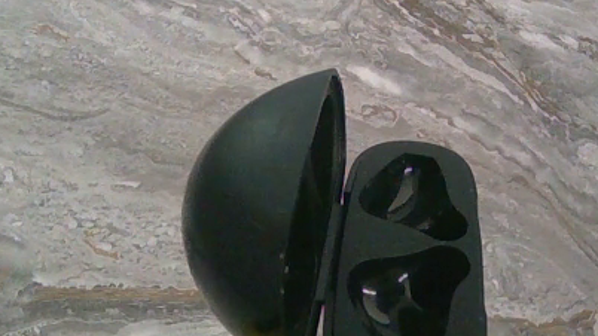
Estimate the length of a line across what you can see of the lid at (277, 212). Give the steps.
Actual span ≈ 2.2 cm
Edges: (184, 193), (337, 225)
Span in the image = √((337 − 184)² + (225 − 193)²) = 156 px
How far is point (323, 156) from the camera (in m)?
0.078
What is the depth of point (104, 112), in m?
0.248
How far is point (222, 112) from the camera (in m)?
0.274
